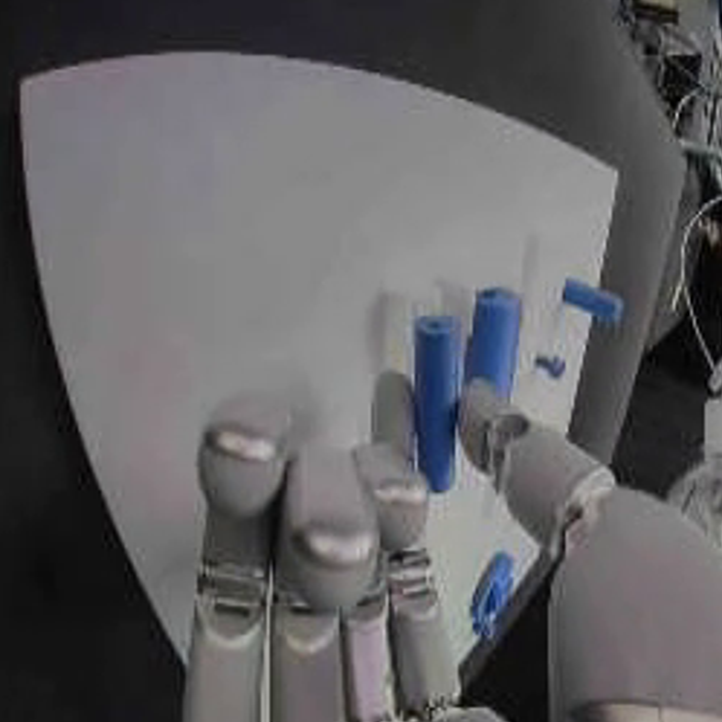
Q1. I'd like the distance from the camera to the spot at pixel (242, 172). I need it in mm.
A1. Depth: 116 millimetres.

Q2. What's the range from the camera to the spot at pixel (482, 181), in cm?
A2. The camera is 18.6 centimetres from the spot at pixel (482, 181).

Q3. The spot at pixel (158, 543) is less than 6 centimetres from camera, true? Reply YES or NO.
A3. NO

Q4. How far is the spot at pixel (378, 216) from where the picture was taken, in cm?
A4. Looks like 15.3 centimetres.

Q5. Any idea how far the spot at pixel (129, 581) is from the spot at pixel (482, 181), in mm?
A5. approx 203 millimetres

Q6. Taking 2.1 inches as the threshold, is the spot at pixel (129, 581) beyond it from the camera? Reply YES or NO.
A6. YES

